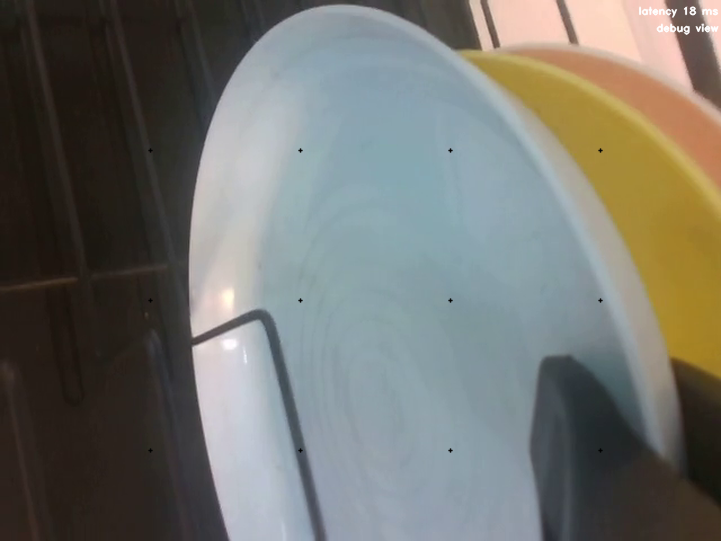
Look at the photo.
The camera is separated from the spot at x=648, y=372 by 4.0 inches.
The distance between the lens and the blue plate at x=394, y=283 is 6.7 inches.
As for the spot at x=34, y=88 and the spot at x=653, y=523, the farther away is the spot at x=34, y=88.
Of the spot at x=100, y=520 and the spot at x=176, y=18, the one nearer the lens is the spot at x=100, y=520.
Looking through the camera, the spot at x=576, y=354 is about 4.7 inches away.
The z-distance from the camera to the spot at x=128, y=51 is 11.4 inches.
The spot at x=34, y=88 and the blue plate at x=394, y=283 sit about 7.2 inches from each other.
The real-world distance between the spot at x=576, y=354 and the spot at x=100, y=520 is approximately 7.5 inches.
